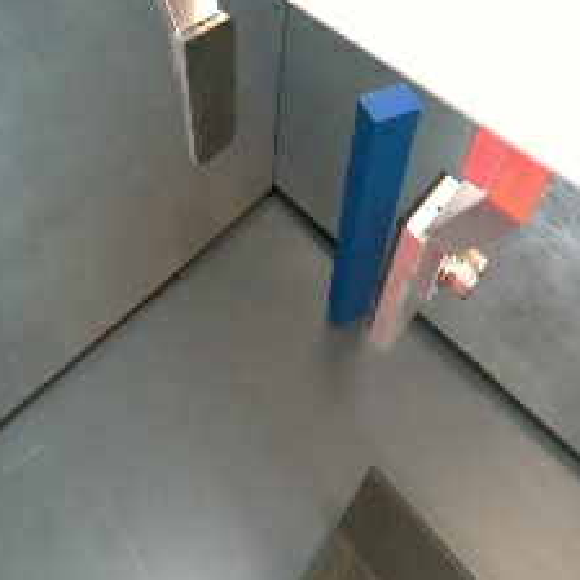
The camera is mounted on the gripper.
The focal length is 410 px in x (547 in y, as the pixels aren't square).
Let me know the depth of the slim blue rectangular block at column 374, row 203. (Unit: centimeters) 26.4 cm
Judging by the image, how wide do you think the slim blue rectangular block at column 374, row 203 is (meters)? 0.036 m
